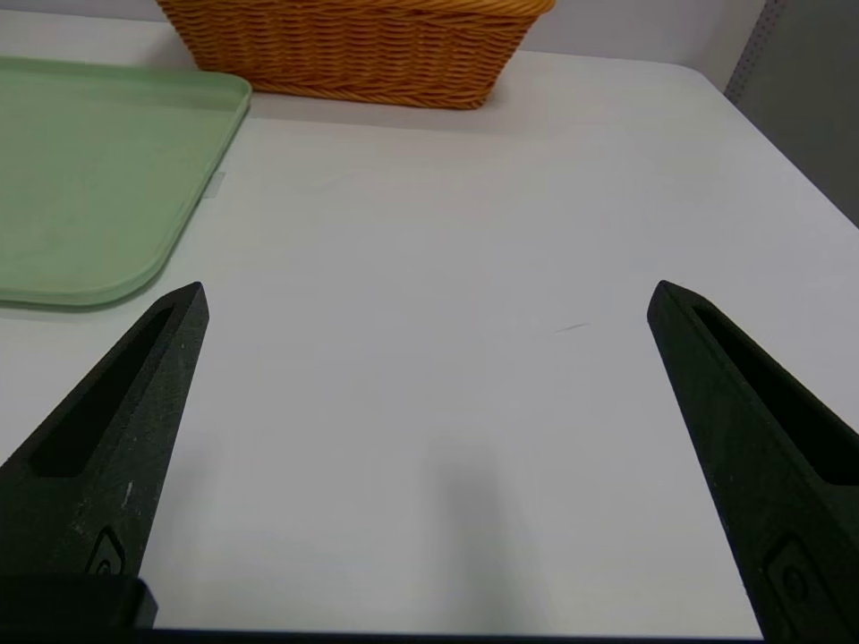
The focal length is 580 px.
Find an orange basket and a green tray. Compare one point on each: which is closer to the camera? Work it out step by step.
Orange basket: pixel (404, 52), depth ≈ 41.3 cm
Green tray: pixel (3, 173), depth ≈ 33.5 cm
Depths: 33.5 < 41.3
Closer: green tray
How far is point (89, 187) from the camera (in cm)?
32.9
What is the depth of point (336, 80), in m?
0.44
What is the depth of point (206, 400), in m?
0.23
